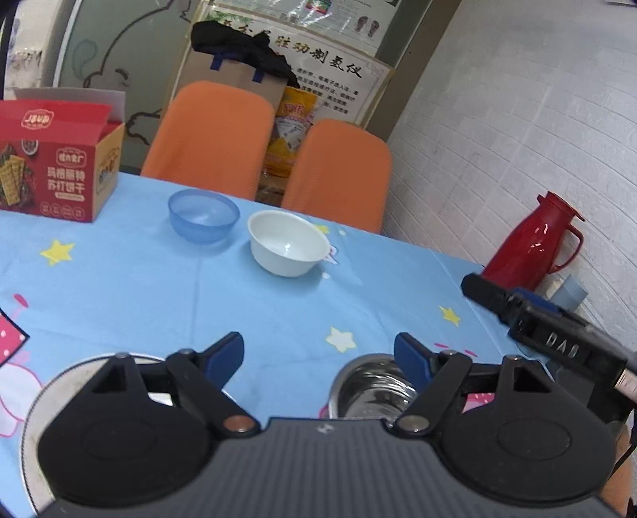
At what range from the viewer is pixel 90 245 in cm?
26.8

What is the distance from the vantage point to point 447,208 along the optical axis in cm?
93.6

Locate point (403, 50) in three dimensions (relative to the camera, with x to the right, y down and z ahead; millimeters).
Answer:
(348, -1004, 1085)

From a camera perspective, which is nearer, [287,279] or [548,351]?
[548,351]

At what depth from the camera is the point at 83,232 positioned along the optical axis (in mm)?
275

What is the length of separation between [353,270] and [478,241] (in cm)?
52.7

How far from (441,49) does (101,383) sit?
5.072 ft

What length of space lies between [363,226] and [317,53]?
80.0cm

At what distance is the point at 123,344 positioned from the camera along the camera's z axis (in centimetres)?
20.9

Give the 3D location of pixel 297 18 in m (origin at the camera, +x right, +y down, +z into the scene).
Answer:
(-0.135, -1.054, 0.934)

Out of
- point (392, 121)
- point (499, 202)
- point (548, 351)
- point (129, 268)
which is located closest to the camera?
point (548, 351)

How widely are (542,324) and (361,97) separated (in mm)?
1359

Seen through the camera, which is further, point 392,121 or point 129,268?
point 392,121

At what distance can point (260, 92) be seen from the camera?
971 mm

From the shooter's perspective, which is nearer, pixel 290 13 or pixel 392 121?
pixel 290 13

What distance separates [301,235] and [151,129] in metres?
1.22

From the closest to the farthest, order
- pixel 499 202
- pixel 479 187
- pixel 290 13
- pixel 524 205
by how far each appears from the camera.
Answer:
1. pixel 524 205
2. pixel 499 202
3. pixel 479 187
4. pixel 290 13

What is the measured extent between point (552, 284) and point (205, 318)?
2.098ft

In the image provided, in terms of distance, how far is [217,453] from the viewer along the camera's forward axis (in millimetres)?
48

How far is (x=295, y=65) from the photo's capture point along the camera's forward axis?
107.2cm

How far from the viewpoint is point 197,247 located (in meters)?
0.35

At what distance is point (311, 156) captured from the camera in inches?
35.60

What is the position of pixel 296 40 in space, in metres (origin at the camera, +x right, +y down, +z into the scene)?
(-0.137, -0.966, 0.999)
